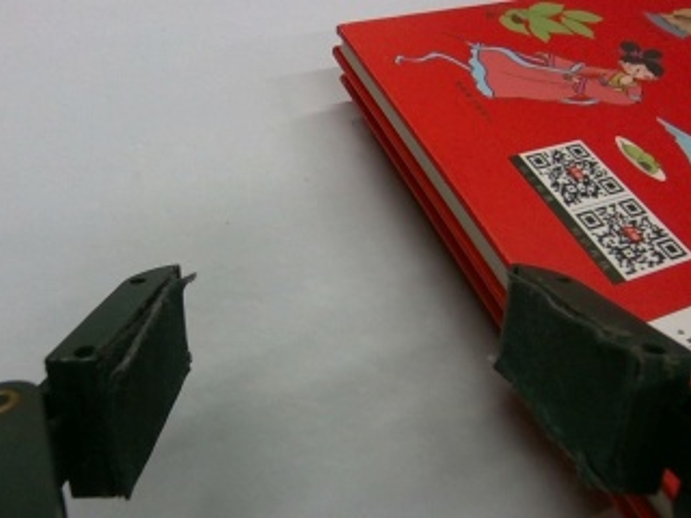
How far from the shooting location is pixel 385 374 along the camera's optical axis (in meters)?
0.129

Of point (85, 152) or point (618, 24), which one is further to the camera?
point (618, 24)

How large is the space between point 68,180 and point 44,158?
0.013 m

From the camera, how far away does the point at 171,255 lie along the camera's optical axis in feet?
0.448

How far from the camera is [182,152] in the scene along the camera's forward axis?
15.8cm

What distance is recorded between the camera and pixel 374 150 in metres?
0.175

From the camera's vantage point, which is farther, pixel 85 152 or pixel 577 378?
pixel 85 152

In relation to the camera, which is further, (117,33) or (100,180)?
(117,33)

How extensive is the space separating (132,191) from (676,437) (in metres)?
0.145

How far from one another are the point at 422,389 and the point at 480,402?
0.016m

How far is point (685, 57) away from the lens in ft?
0.586

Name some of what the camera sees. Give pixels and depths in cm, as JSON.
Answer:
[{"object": "red book", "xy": [597, 139], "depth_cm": 14.7}]

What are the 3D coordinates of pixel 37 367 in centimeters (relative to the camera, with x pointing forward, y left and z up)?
(11.1, 7.7, -2.7)

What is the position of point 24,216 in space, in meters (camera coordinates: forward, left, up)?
(0.131, 0.096, 0.013)

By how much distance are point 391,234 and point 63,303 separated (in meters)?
0.100

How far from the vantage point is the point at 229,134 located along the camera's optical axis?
0.166 m

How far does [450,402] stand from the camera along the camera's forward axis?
0.414 ft

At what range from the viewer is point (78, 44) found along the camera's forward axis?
0.176 meters
